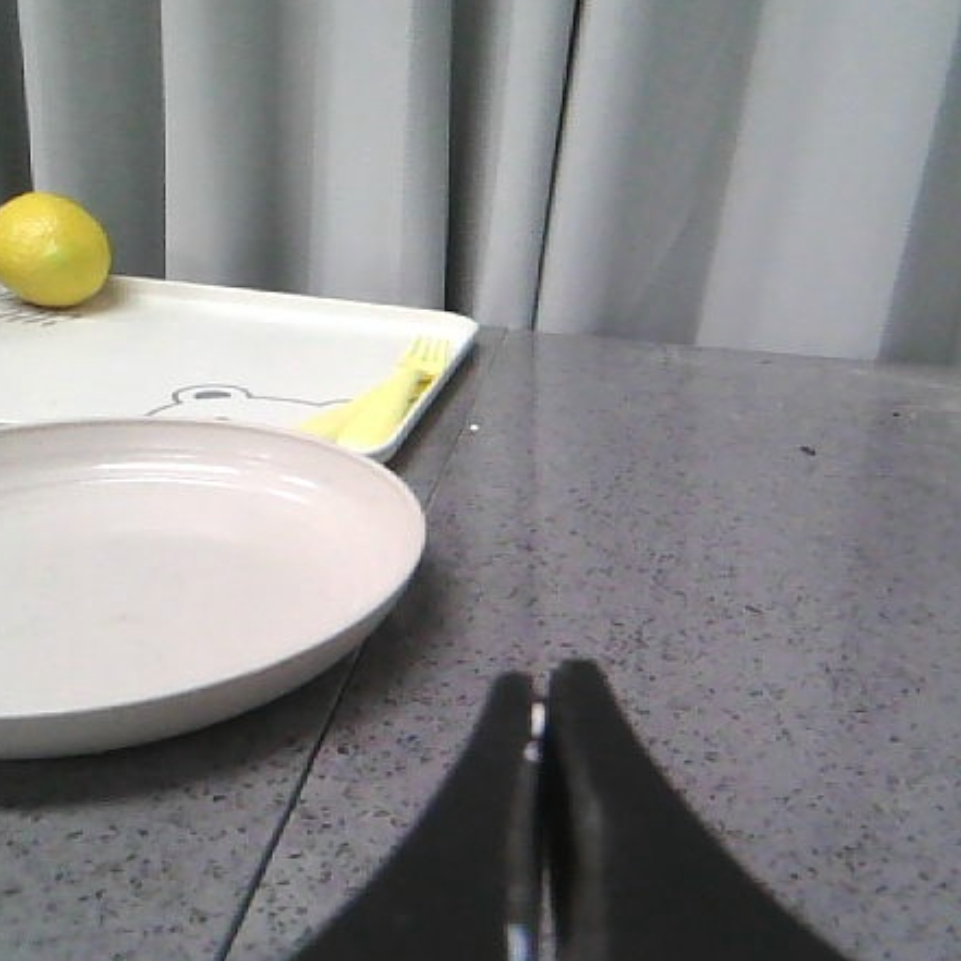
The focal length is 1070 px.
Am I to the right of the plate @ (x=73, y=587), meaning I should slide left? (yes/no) yes
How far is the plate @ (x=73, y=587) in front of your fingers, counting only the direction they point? 206 millimetres
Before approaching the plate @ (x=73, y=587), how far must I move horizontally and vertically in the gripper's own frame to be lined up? 151 millimetres left; 88 millimetres down
